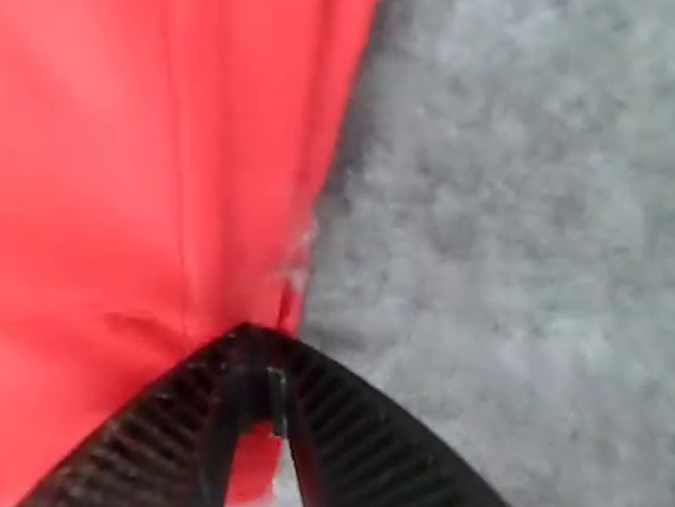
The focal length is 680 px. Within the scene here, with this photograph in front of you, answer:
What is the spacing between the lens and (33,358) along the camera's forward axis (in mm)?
124

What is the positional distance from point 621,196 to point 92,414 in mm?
100

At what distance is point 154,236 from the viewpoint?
11.1 cm

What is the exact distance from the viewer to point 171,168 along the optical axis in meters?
0.105

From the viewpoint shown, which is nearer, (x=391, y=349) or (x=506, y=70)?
(x=506, y=70)

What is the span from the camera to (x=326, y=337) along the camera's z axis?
0.396 ft

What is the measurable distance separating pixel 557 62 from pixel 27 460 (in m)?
0.119

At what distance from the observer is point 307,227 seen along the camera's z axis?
0.366 ft

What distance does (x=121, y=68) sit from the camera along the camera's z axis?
0.324ft

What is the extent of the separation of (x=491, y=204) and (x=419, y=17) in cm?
3.1

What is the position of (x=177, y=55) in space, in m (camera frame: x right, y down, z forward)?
(-0.022, -0.028, 0.096)

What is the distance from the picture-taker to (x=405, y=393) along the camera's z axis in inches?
4.97

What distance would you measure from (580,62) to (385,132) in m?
0.028

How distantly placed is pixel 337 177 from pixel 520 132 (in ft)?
0.092

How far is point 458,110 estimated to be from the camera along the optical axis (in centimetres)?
10.1

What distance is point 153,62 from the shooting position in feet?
0.321

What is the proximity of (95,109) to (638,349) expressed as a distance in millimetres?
98

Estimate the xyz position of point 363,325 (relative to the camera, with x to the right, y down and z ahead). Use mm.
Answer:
(4, 13, 120)

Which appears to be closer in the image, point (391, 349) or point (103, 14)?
point (103, 14)

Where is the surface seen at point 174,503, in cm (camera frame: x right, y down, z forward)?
(-2.1, 3.2, 8.8)
